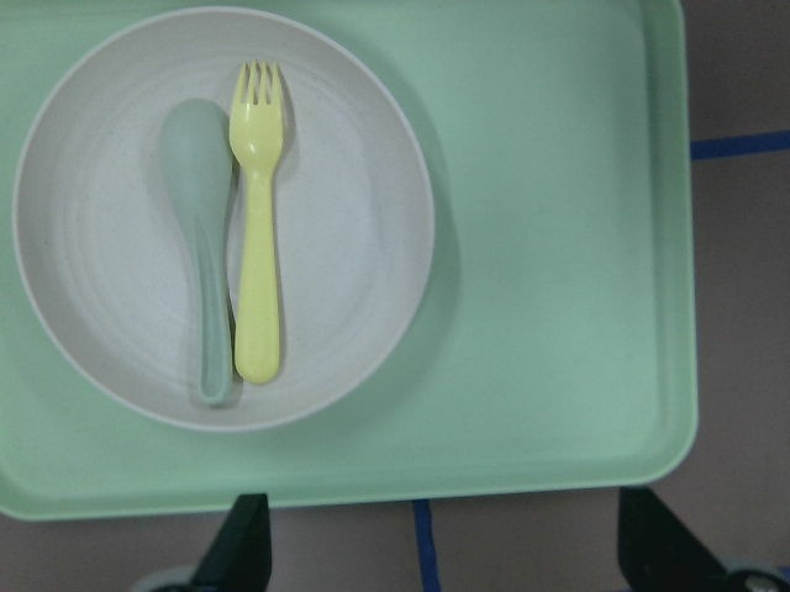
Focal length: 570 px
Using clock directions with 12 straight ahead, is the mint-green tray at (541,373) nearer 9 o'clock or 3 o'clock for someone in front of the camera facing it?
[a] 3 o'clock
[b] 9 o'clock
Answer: b
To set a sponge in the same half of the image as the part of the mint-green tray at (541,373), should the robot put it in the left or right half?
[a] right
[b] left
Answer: a
